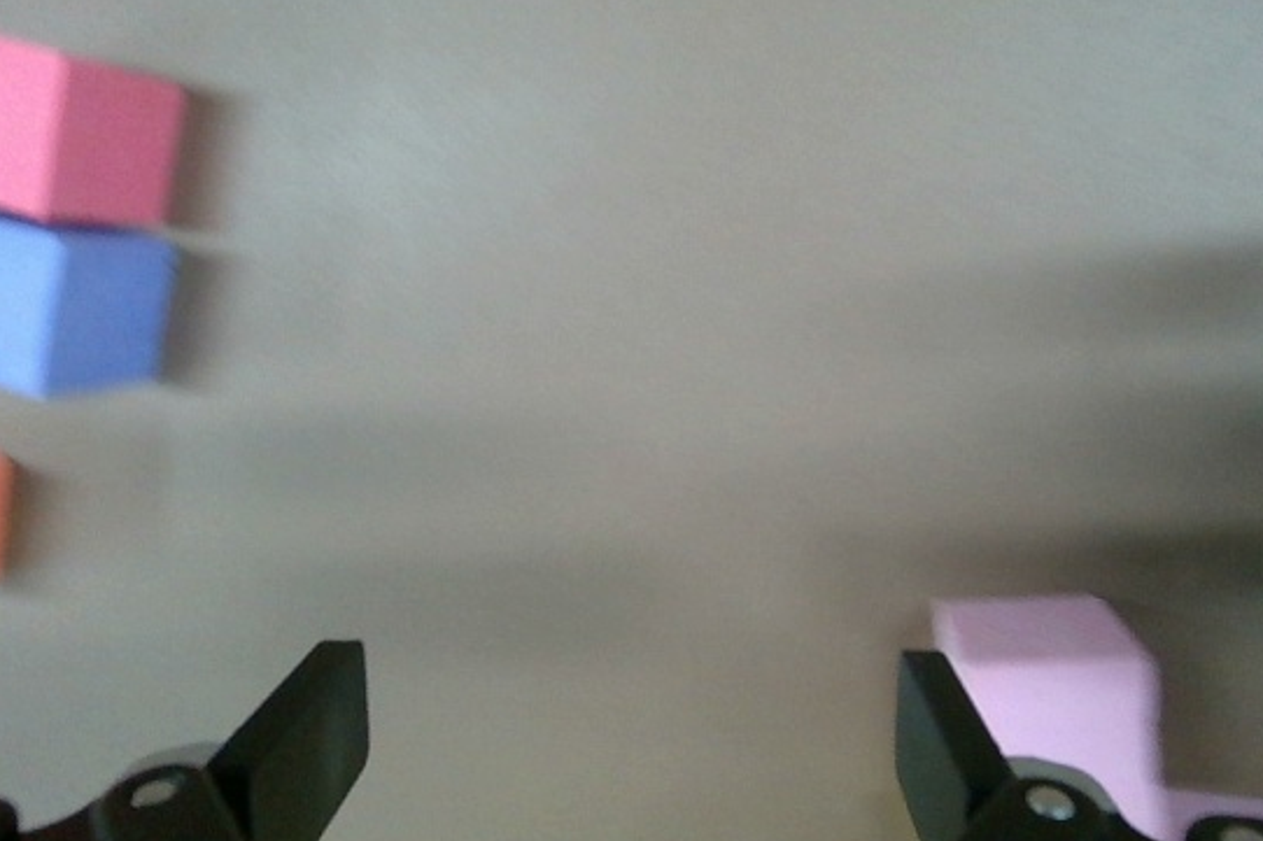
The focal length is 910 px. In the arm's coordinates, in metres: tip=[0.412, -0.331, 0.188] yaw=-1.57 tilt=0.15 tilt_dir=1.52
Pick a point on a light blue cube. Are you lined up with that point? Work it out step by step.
Light blue cube: pixel (47, 311)
Where the gripper would land: (737, 471)
Error right in the image ≈ -0.252 m
Error up in the image ≈ 0.068 m
Image right, in the arm's axes = (cos(yaw), sin(yaw)) = (cos(-1.57), sin(-1.57)) = (0.001, -1.000)
Image up, in the arm's axes = (-sin(yaw), cos(yaw)) = (1.000, 0.001)
Move = error right × image right + error up × image up = -0.252 × (0.001, -1.000) + 0.068 × (1.000, 0.001) = (0.068, 0.252) m
New position = tip + move = (0.412, -0.331) + (0.068, 0.252) = (0.480, -0.079) m
Distance to move = √(0.068² + 0.252²) = 0.261 m
Lined up (within 0.02 m)? 0.261 ≥ 0.02, so no
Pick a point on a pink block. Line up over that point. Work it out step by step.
Pink block: pixel (54, 136)
Where the gripper would land: (737, 471)
Error right in the image ≈ -0.244 m
Error up in the image ≈ 0.132 m
Image right, in the arm's axes = (cos(yaw), sin(yaw)) = (cos(-1.57), sin(-1.57)) = (0.001, -1.000)
Image up, in the arm's axes = (-sin(yaw), cos(yaw)) = (1.000, 0.001)
Move = error right × image right + error up × image up = -0.244 × (0.001, -1.000) + 0.132 × (1.000, 0.001) = (0.132, 0.244) m
New position = tip + move = (0.412, -0.331) + (0.132, 0.244) = (0.544, -0.087) m
Distance to move = √(0.132² + 0.244²) = 0.277 m
Lined up before moving (within 0.02 m)? 0.277 ≥ 0.02, so no
